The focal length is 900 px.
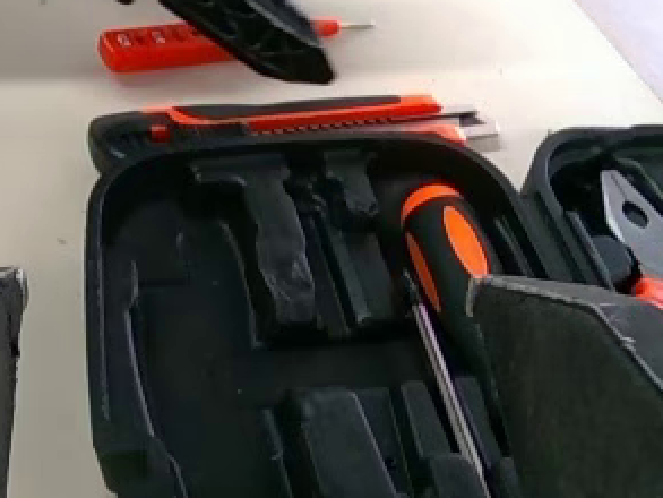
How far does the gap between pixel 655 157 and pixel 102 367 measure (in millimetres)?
208

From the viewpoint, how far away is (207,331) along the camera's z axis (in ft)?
0.83

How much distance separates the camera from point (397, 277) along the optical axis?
27.6cm

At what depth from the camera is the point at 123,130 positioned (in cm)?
29.0

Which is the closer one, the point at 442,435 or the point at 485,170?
the point at 442,435

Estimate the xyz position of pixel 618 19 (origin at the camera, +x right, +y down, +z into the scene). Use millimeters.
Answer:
(122, -99, 409)

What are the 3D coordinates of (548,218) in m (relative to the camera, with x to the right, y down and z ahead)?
(0.066, -0.009, 0.290)

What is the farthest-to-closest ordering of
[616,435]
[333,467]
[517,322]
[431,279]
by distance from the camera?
1. [431,279]
2. [333,467]
3. [517,322]
4. [616,435]

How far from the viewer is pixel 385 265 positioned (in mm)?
277

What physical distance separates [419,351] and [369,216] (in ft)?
0.15

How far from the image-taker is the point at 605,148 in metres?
0.32

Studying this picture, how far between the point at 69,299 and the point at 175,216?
1.66 inches

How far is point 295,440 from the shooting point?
0.760 ft

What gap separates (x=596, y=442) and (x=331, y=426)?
15.4cm

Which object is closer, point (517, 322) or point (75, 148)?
point (517, 322)

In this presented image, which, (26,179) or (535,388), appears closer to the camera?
(535,388)

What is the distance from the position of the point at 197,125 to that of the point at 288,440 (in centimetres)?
11.7

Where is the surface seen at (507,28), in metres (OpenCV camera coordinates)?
(0.072, -0.092, 0.390)

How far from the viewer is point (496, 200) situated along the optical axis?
29.6cm

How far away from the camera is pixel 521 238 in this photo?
0.937 feet

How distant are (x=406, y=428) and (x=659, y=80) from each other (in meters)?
0.21

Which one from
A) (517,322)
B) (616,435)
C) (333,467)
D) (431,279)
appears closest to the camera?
(616,435)

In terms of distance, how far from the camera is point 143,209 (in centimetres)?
27.2
